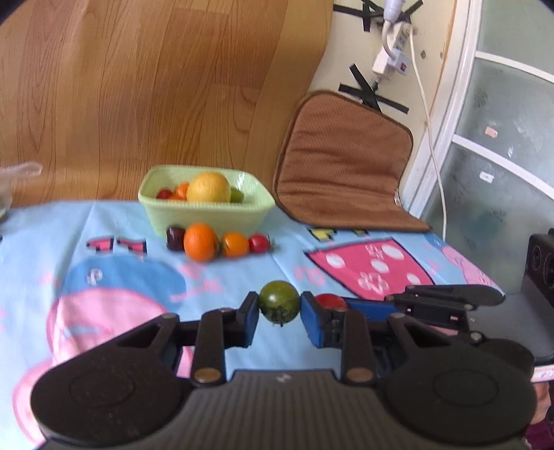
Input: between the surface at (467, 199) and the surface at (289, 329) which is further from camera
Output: surface at (467, 199)
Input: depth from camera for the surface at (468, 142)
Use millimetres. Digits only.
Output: 516
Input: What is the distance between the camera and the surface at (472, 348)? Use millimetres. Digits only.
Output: 61
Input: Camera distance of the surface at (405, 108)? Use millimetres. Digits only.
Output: 543
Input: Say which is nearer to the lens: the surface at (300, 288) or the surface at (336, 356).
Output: surface at (336, 356)
